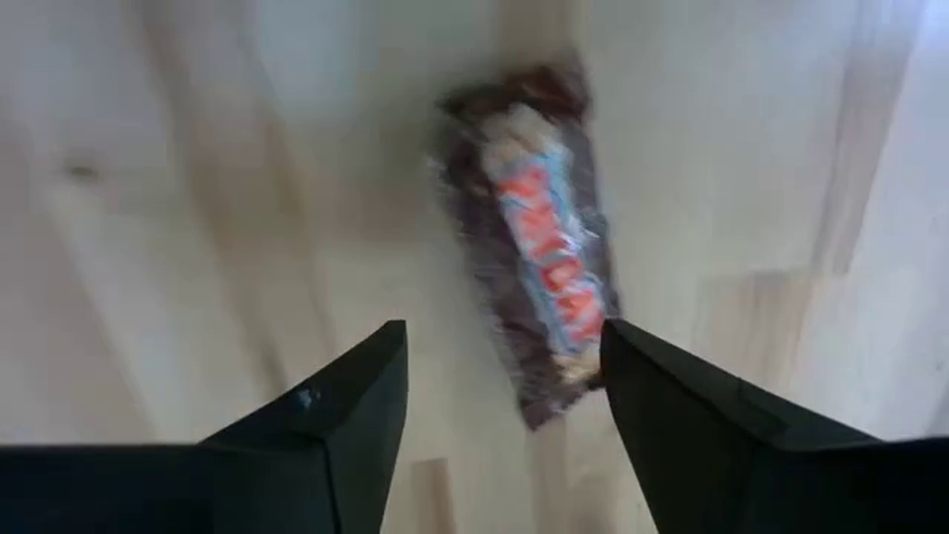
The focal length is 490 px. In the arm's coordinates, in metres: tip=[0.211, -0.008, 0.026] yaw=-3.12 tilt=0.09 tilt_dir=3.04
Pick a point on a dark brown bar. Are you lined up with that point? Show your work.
Dark brown bar: at (537, 235)
Where the gripper would land: (503, 302)
Gap right in the image: about 0.008 m
Gap up in the image: about 0.019 m
Image right, in the arm's axes = (cos(yaw), sin(yaw)) = (cos(-3.12), sin(-3.12)) = (-1.000, -0.022)
Image up, in the arm's axes = (-sin(yaw), cos(yaw)) = (0.022, -1.000)
Move = gap right * image right + gap up * image up = 0.008 * (-1.000, -0.022) + 0.019 * (0.022, -1.000) = (-0.008, -0.019) m
New position = tip + move = (0.211, -0.008) + (-0.008, -0.019) = (0.203, -0.027) m
Distance to move = sqrt((-0.008)^2 + (-0.019)^2) = 0.021 m
Lined up (within 0.02 m)? 0.021 >= 0.02, so no
